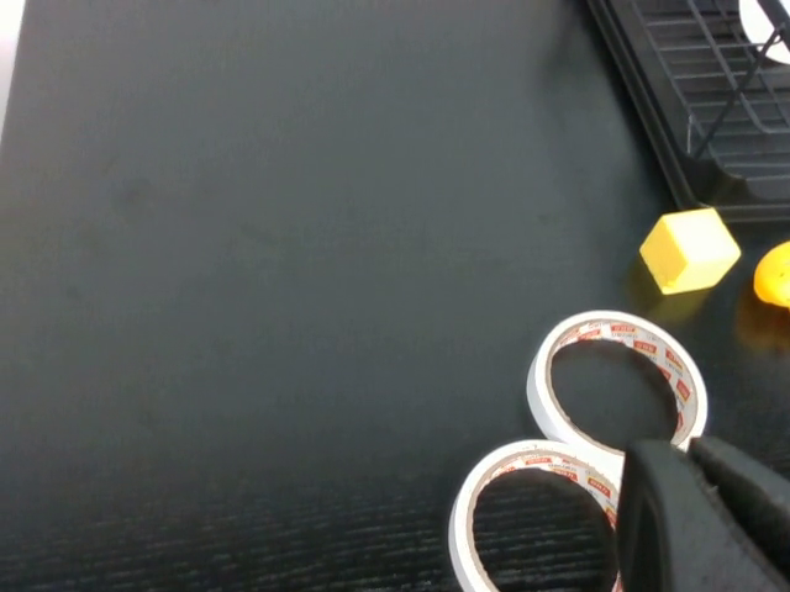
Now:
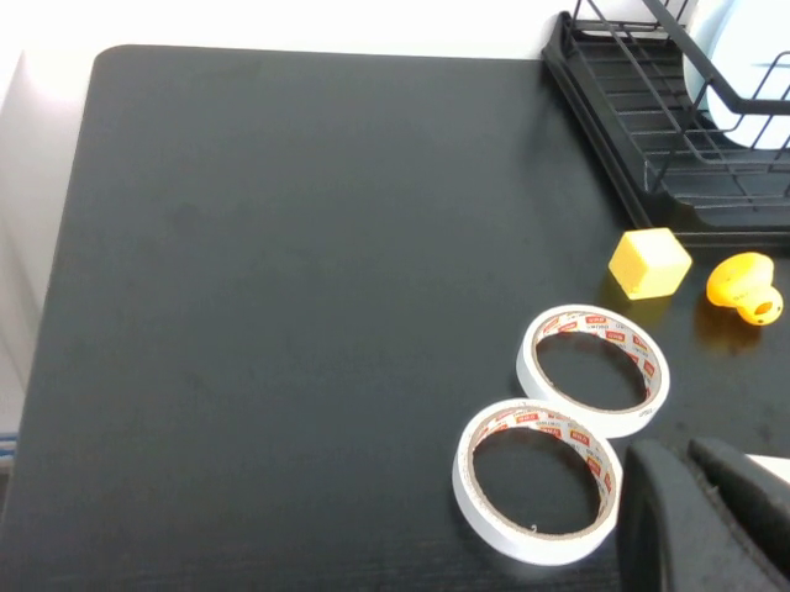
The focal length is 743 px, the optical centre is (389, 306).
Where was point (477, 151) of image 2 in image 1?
[488, 97]
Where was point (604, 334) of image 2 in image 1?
[631, 343]
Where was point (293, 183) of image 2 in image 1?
[268, 146]
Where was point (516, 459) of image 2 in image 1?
[524, 511]
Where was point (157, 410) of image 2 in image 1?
[104, 459]
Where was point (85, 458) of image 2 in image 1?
[20, 525]
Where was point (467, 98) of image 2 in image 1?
[479, 23]
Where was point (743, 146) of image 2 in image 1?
out of view
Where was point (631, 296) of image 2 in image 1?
[665, 290]
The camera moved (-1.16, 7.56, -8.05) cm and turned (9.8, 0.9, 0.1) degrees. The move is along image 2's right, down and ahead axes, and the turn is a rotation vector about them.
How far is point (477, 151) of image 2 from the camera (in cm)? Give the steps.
Match in image 1: (488, 97)
Lens distortion: small
With the camera's turn undone = (488, 97) rotated by (-9.8, -0.9, -0.1) degrees = (473, 229)
Parallax in y = 229 − 151 = 78 px
Pixels from centre = 229 − 306 = -77 px
Depth = (focal length × move down − pixels from centre × move ahead) / parallax = (743 × 7.56 − (-77) × (-8.05)) / 78 = (5617.08 − 619.85) / 78 = 4997.23 / 78 = 64.1 cm
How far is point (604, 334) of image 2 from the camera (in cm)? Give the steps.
Match in image 1: (631, 343)
Lens distortion: small
With the camera's turn undone = (631, 343) rotated by (-9.8, -0.9, -0.1) degrees = (624, 472)
Parallax in y = 472 − 334 = 138 px
Pixels from centre = 472 − 306 = 166 px
Depth = (focal length × move down − pixels from centre × move ahead) / parallax = (743 × 7.56 − 166 × (-8.05)) / 138 = (5617.08 − (-1336.3)) / 138 = 6953.38 / 138 = 50.4 cm
